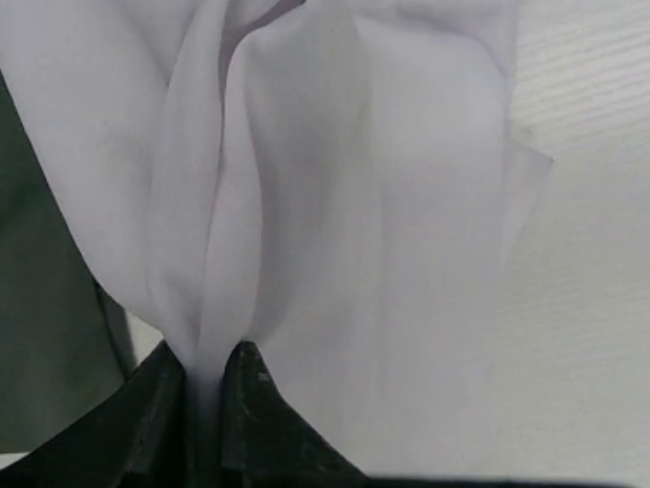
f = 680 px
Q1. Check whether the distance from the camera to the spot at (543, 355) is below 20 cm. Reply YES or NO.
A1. NO

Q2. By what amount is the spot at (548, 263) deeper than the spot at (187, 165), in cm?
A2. approximately 11.9 cm

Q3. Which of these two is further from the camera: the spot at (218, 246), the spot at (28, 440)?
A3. the spot at (28, 440)

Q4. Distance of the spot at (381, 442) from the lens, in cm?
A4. approximately 27.2 cm

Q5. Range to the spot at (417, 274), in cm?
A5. approximately 26.3 cm

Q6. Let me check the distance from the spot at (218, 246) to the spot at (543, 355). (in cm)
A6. approximately 17.3 cm

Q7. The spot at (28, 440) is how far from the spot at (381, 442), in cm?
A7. approximately 14.2 cm

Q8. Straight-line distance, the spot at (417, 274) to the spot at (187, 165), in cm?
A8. approximately 13.1 cm

